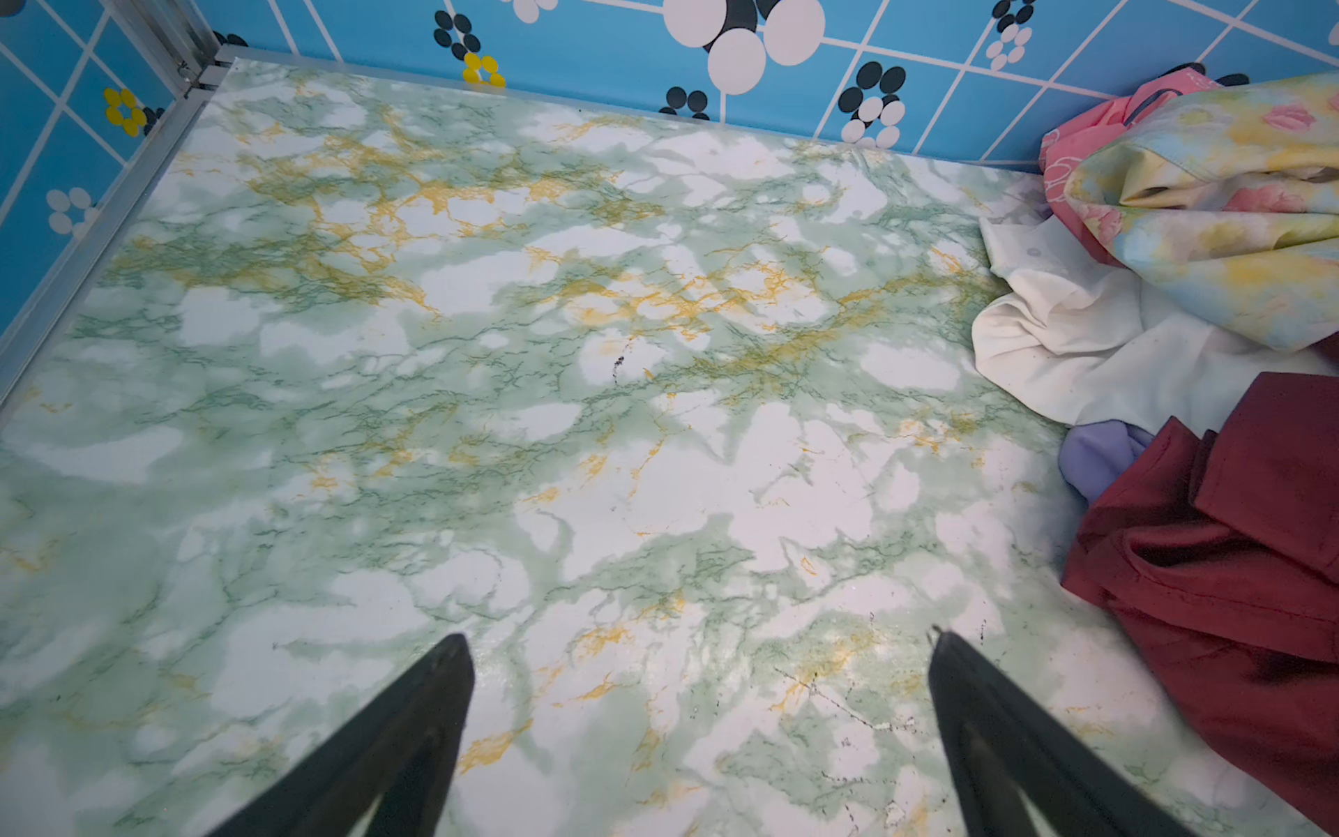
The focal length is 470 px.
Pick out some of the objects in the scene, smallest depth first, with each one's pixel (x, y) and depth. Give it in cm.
- purple cloth: [1091, 457]; 34.6 cm
- white cloth: [1077, 339]; 39.5 cm
- pink cloth: [1063, 148]; 47.8 cm

